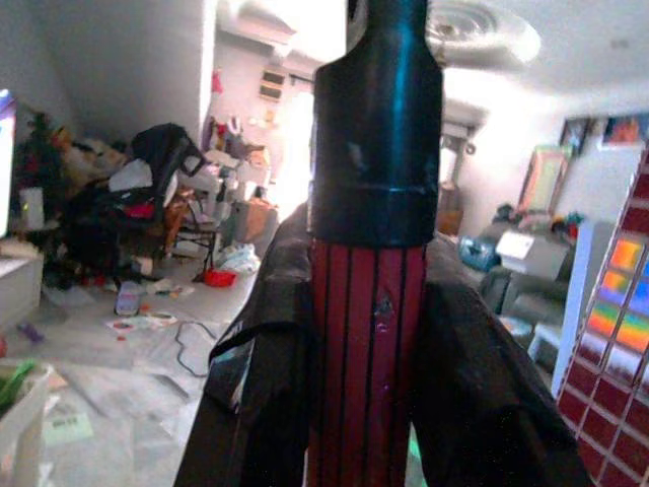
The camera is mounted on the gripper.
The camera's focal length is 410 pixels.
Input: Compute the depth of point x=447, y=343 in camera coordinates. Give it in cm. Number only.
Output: 6.5
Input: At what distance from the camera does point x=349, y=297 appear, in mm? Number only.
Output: 67
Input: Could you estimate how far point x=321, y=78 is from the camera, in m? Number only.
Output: 0.065
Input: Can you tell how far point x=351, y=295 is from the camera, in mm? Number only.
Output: 67
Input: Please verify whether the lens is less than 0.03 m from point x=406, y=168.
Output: No
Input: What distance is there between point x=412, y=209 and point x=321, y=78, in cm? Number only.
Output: 2.5
